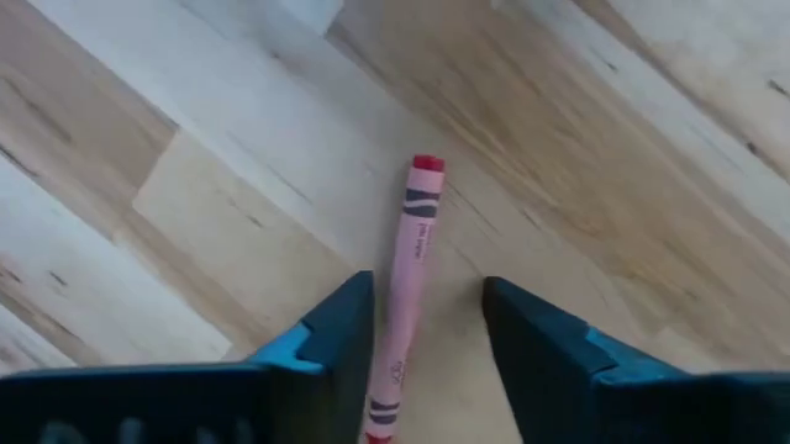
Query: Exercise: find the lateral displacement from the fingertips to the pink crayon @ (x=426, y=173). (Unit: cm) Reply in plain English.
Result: 0.5cm to the left, more or less.
